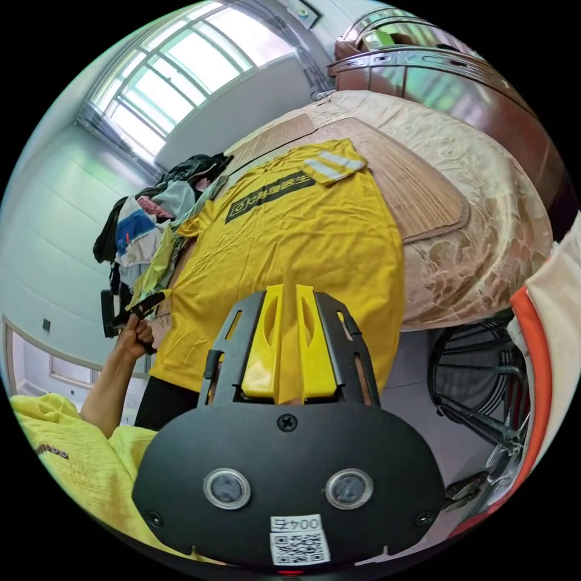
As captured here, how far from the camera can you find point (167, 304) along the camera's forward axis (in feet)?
1.718

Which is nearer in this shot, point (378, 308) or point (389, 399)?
point (378, 308)

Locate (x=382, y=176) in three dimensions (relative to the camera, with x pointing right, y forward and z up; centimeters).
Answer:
(20.3, 28.6, 26.1)

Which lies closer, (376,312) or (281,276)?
(376,312)

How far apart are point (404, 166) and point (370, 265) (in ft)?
0.945

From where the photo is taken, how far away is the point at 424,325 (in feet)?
0.800

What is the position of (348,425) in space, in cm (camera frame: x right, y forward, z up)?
(1.9, 4.3, -4.2)

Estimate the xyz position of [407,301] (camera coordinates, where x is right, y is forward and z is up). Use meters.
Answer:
(0.192, 0.238, -0.011)

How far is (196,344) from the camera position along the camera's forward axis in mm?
367

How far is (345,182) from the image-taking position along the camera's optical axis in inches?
12.93

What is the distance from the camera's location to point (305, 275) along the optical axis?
0.282m

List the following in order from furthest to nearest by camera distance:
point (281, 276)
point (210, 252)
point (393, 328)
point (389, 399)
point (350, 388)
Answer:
1. point (389, 399)
2. point (210, 252)
3. point (281, 276)
4. point (393, 328)
5. point (350, 388)

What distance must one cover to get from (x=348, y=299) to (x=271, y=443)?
0.731 feet

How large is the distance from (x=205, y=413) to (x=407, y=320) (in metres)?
0.330

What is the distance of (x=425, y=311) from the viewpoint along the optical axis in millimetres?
238

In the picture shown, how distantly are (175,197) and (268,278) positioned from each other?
85.2 cm

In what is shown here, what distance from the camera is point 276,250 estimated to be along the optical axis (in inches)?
13.26

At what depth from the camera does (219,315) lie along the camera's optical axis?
0.362m

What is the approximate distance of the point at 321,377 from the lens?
64mm

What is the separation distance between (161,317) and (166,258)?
24.5 centimetres

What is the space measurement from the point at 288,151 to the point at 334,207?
0.483 meters

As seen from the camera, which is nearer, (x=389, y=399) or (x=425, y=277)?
(x=425, y=277)

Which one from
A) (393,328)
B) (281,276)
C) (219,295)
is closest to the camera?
(393,328)
